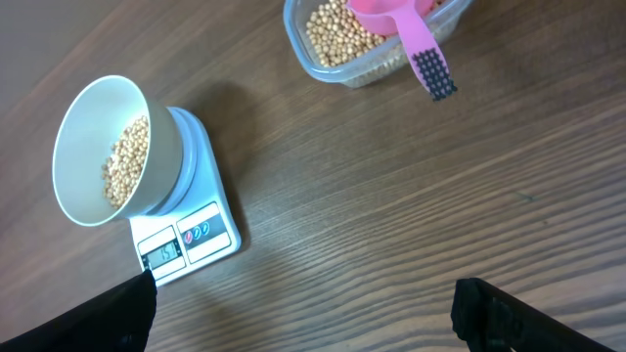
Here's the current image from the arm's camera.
Distance from the end of the fingers to the scale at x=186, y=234, please. [inches] Answer in a sentence.
The gap between the jaw tips and the scale is about 12.8 in.

Is the pink plastic scoop located at the right of the gripper, in this picture?
Yes

Does the white bowl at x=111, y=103 lie closer than 40 in to the tips of the claw?
Yes

Would moving the gripper 10 in in its pointing direction leave it still before the pink plastic scoop?
No

